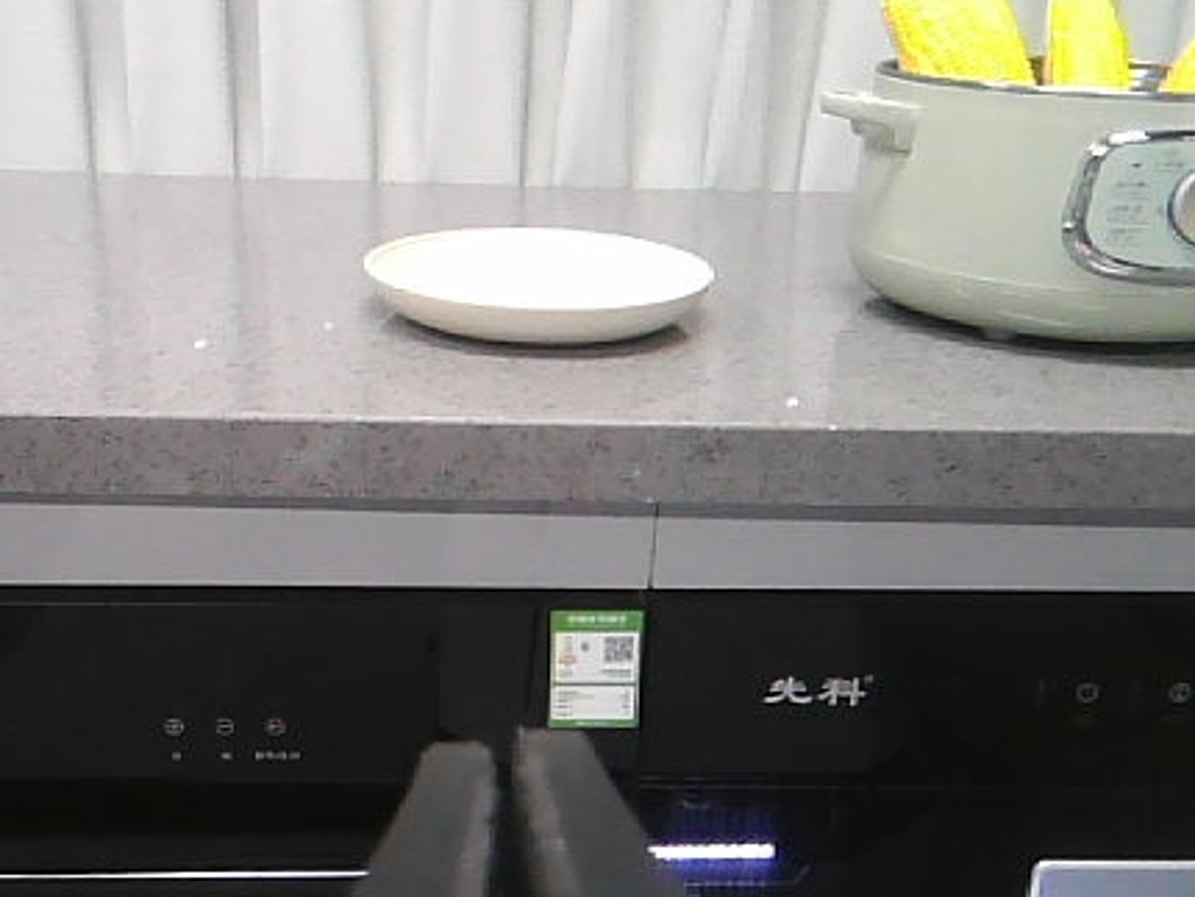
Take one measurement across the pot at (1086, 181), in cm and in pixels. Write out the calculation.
True span: about 12.5 cm
Endpoints: (1083, 340), (1088, 90)
Span in pixels = sqrt((1088 - 1083)^2 + (340 - 90)^2) = 250 px
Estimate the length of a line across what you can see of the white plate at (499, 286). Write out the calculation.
True span: about 18.1 cm
Endpoints: (376, 286), (707, 286)
Span in pixels = 707 - 376 = 331 px
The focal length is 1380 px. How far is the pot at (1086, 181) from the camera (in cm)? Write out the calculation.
Depth = focal length * true span / span in pixels = 1380 * 12.5 / 250 = 69.0 cm
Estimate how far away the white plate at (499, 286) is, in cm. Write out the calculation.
Depth = focal length * true span / span in pixels = 1380 * 18.1 / 331 = 75.5 cm
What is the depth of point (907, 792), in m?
0.706
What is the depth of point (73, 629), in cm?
65.3
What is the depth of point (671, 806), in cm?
70.5
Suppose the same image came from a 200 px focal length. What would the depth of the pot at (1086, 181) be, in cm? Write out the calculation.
Depth = focal length * true span / span in pixels = 200 * 12.5 / 250 = 10.0 cm
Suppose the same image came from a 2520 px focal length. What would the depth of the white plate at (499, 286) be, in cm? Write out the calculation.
Depth = focal length * true span / span in pixels = 2520 * 18.1 / 331 = 137.8 cm
